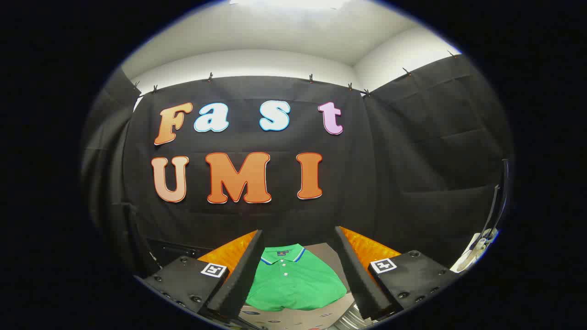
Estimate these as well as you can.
The camera is separated from the spot at [270, 221] by 81.3 cm.
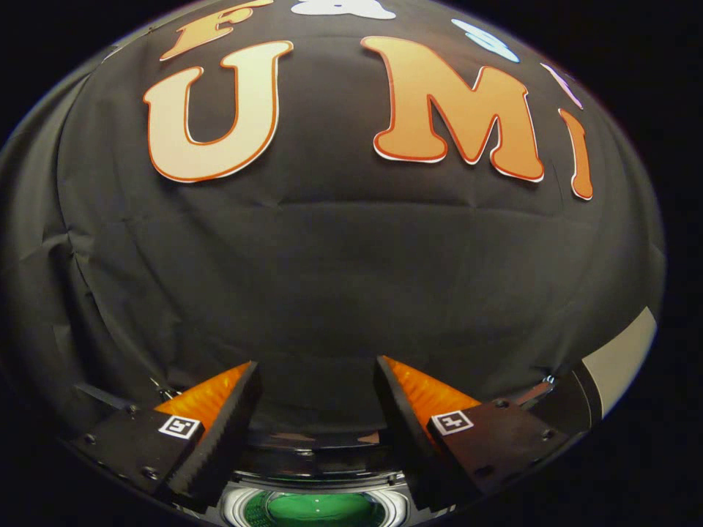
The camera is separated from the spot at [293, 416] by 57.6 cm.
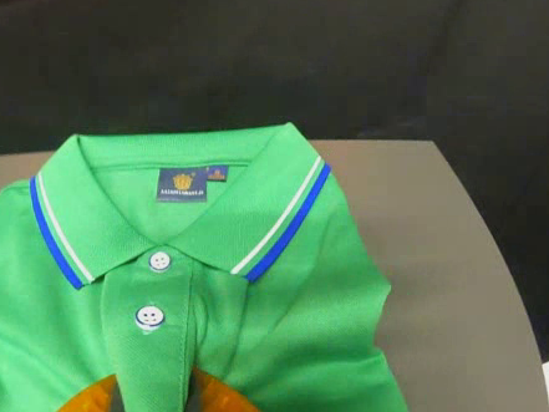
The camera is separated from the spot at [303, 108] by 66.8 cm.
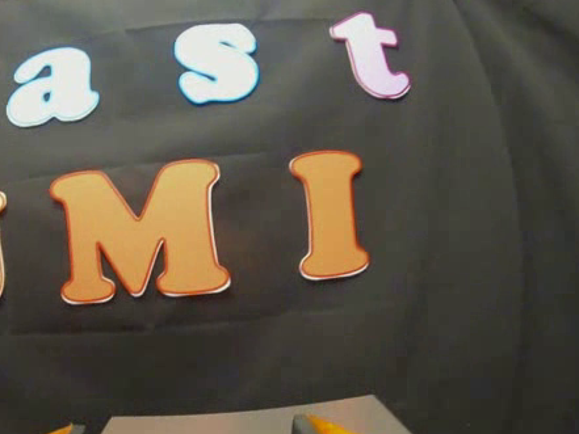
The camera is separated from the black cloth wall seen at [177, 346] by 85.9 cm.
